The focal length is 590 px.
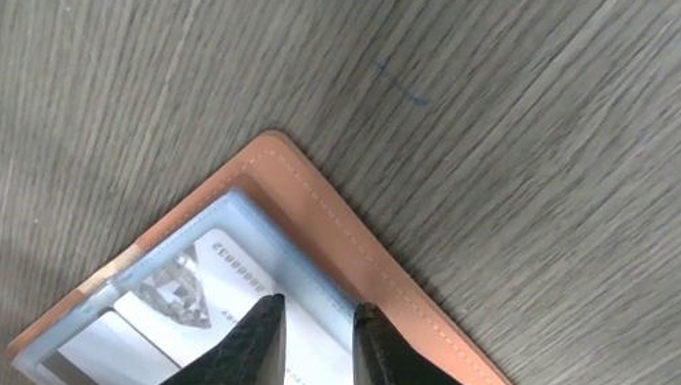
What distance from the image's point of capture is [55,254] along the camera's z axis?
185mm

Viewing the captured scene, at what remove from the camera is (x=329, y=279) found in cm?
15.0

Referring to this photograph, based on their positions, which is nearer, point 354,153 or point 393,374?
point 393,374

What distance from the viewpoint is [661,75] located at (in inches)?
4.29

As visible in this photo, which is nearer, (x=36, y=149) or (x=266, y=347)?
(x=266, y=347)

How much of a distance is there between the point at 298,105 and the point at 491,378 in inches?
3.52

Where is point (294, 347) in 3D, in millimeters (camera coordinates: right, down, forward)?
(-13, 43, 159)

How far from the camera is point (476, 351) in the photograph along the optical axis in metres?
0.155

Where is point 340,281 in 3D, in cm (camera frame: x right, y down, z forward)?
(0.0, 2.3, 15.0)

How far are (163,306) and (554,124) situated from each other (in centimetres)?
11.3

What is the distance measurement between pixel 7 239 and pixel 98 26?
9.1 cm

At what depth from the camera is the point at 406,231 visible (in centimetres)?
14.2

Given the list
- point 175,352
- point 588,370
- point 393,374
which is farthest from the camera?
point 175,352

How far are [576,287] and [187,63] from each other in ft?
0.339

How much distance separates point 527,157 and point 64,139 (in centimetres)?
11.8

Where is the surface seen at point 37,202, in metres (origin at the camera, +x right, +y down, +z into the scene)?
(-0.090, 0.003, 0.174)

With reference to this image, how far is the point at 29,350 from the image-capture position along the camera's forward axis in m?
0.196

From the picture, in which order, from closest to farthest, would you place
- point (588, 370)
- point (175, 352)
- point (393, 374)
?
point (393, 374)
point (588, 370)
point (175, 352)

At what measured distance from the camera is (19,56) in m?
0.147

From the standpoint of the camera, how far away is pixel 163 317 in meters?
0.167

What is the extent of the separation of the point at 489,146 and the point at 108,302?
0.119 metres

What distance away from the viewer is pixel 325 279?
14.9 centimetres
